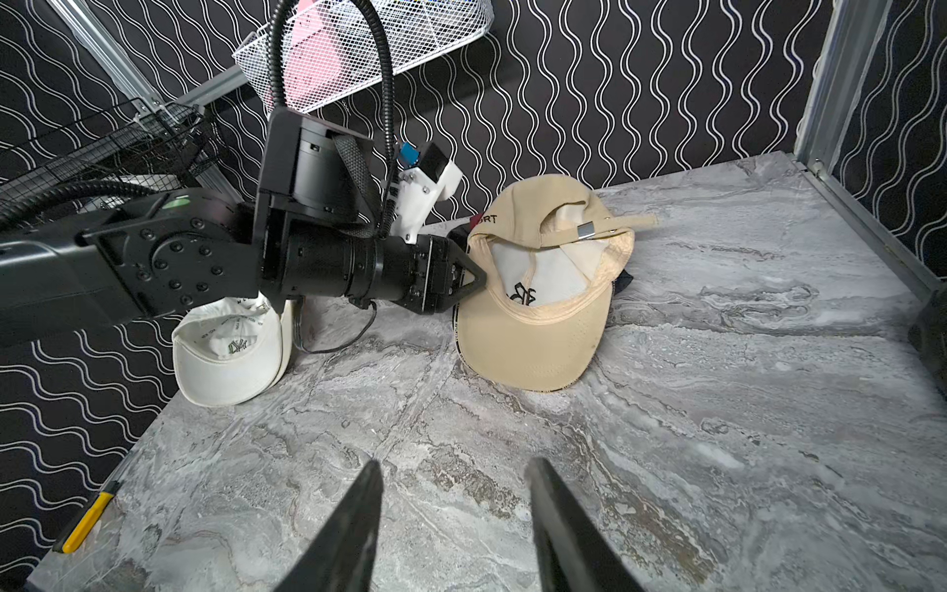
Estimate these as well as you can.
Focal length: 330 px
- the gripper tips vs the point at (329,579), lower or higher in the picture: Higher.
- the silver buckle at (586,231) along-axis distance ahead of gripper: 35.3 cm.
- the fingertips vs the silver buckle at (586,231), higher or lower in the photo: Lower.
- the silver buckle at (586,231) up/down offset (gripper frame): Down 4.0 cm.
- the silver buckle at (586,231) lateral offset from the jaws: Right 16.1 cm.
